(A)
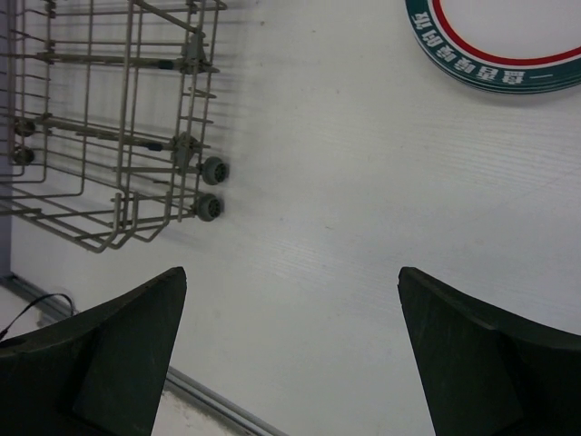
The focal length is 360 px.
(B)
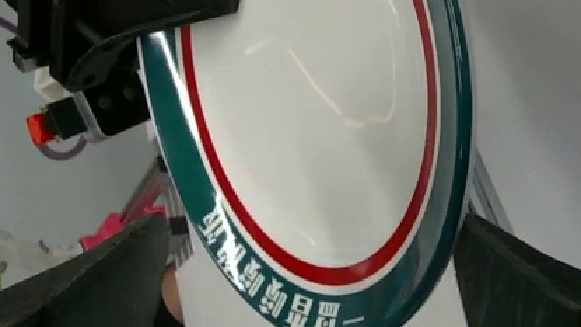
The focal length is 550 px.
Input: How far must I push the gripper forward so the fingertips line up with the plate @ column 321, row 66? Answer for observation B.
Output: Around 68 mm forward.
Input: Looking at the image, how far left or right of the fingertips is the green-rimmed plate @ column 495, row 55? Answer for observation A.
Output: Looks like 173 mm right.
